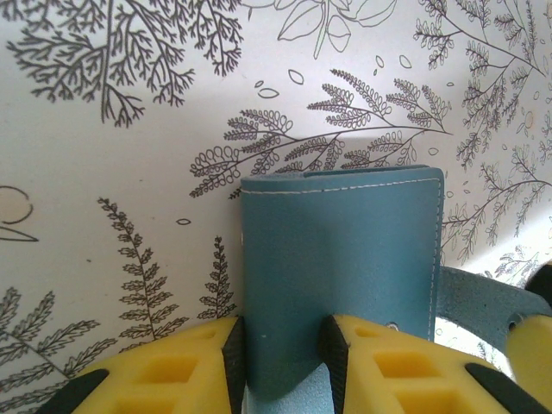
Comparing how far pixel (271, 38) and pixel (398, 308) are from the camera, the farther is pixel (398, 308).
By my estimate, pixel (162, 256) is 79 mm from the camera.
The real-world distance between pixel (394, 90) and pixel (434, 179) is approximately 33 mm.
Along the camera's viewing axis, pixel (261, 49) is 85 mm out.
Measured from the camera, pixel (394, 90) is 115 mm away.
Of pixel (502, 182) and pixel (434, 179), the lower depth value goes to pixel (434, 179).
The real-world distance between pixel (271, 38) and pixel (162, 256) is approximately 61 mm.
